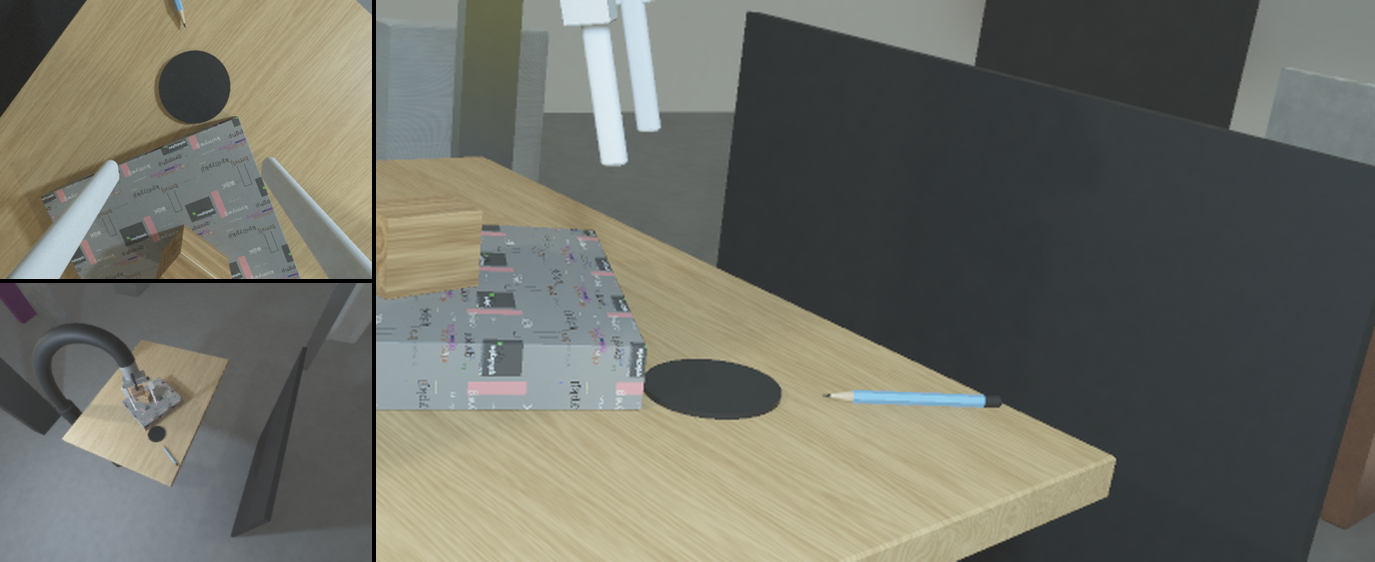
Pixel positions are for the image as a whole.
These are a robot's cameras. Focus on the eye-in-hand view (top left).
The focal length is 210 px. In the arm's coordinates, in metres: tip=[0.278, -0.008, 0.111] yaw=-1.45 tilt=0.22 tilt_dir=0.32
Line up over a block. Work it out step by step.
Block: at (192, 258)
Going straight down, the gripper lands at: (193, 144)
Error right in the picture ≈ -0.002 m
Error up in the picture ≈ -0.098 m
Picture right, in the arm's axes = (cos(yaw), sin(yaw)) = (cos(-1.45), sin(-1.45)) = (0.121, -0.993)
Picture up, in the arm's axes = (-sin(yaw), cos(yaw)) = (0.993, 0.121)
Move = error right · picture right + error up · picture up = -0.002 · (0.121, -0.993) + (-0.098) · (0.993, 0.121) = (-0.098, -0.010) m
New position = tip + move = (0.278, -0.008) + (-0.098, -0.010) = (0.180, -0.018) m
Length of the move = √((-0.098)² + (-0.010)²) = 0.099 m
Lined up to begin with (within 0.02 m)? 0.099 ≥ 0.02, so no
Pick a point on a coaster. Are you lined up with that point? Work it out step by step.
Coaster: at (194, 86)
Going straight down, the gripper lands at: (193, 144)
Error right in the picture ≈ 0.001 m
Error up in the picture ≈ 0.064 m
Picture right, in the arm's axes = (cos(yaw), sin(yaw)) = (cos(-1.45), sin(-1.45)) = (0.121, -0.993)
Picture up, in the arm's axes = (-sin(yaw), cos(yaw)) = (0.993, 0.121)
Move = error right · picture right + error up · picture up = 0.001 · (0.121, -0.993) + 0.064 · (0.993, 0.121) = (0.064, 0.007) m
New position = tip + move = (0.278, -0.008) + (0.064, 0.007) = (0.342, -0.001) m
Length of the move = √(0.064² + 0.007²) = 0.064 m
Lined up (within 0.02 m)? 0.064 ≥ 0.02, so no
